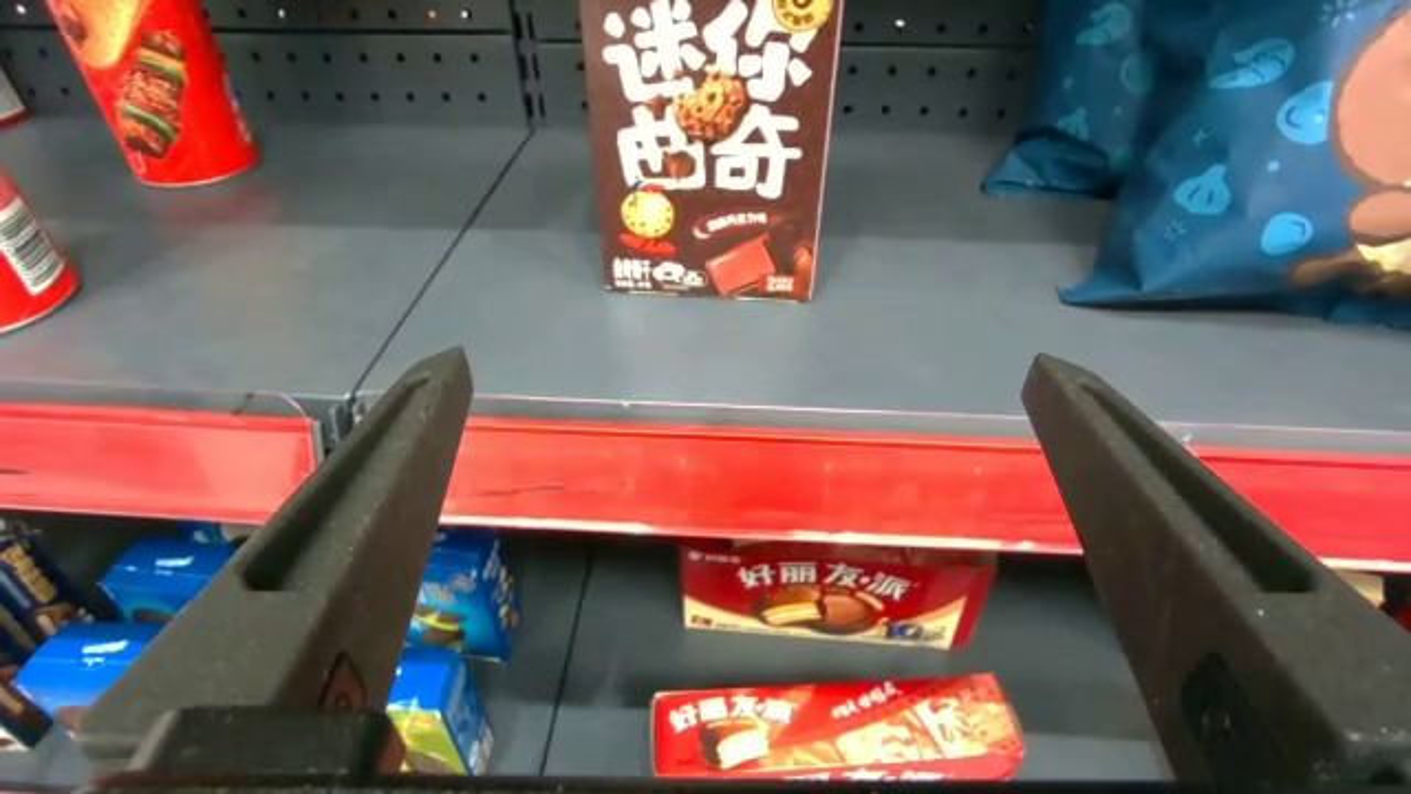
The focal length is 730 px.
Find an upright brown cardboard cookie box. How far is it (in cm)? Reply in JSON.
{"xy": [711, 144], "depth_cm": 28.1}
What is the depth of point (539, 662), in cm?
65.1
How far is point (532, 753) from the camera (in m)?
0.590
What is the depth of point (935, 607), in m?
0.649
